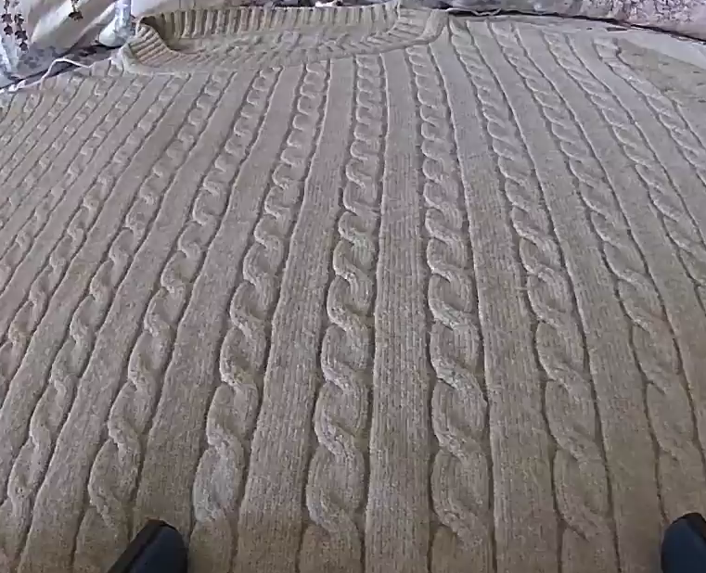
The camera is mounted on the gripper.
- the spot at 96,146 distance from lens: 0.264 m
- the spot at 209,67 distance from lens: 0.331 m
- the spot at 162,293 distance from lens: 0.167 m
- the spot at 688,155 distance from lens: 0.206 m
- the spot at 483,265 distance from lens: 0.160 m
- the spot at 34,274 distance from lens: 0.185 m
